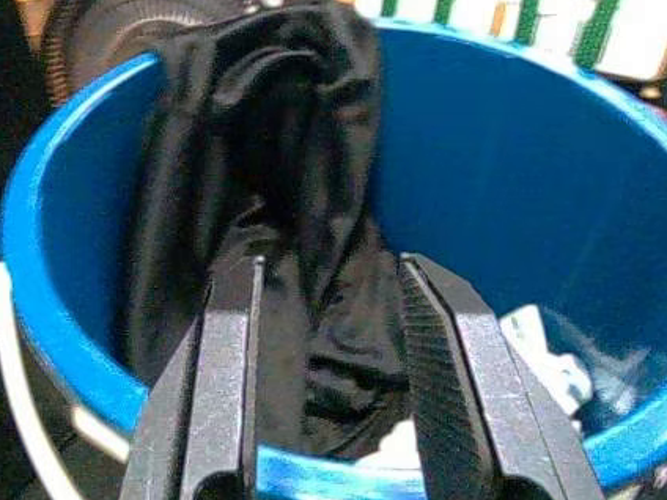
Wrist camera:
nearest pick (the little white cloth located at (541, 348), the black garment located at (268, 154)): the little white cloth
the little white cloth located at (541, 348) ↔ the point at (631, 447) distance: 7.4 inches
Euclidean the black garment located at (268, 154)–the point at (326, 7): 3.9 inches
